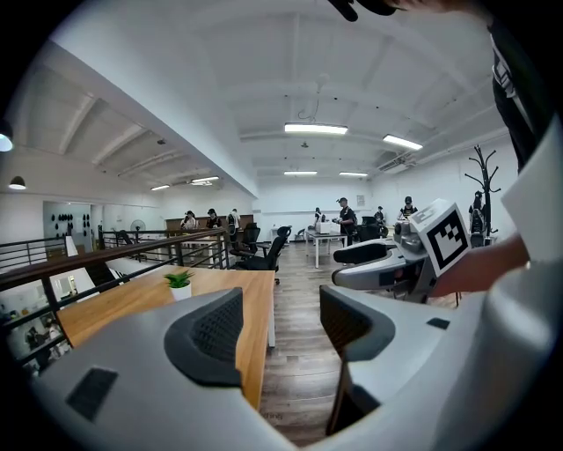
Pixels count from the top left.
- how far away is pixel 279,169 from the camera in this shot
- 522.3 centimeters
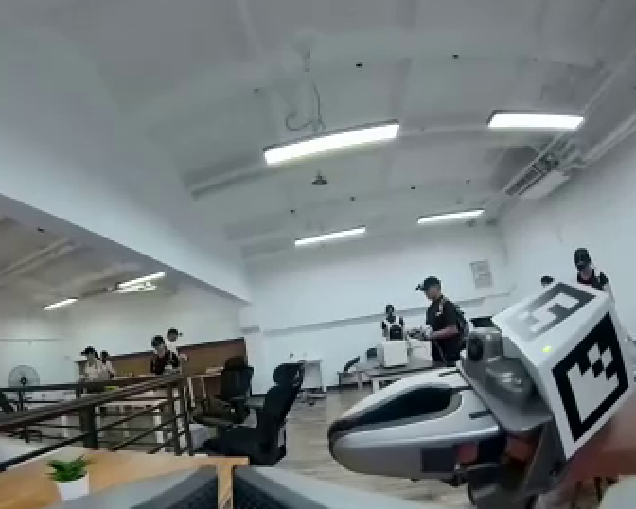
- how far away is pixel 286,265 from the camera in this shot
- 603.8 centimeters
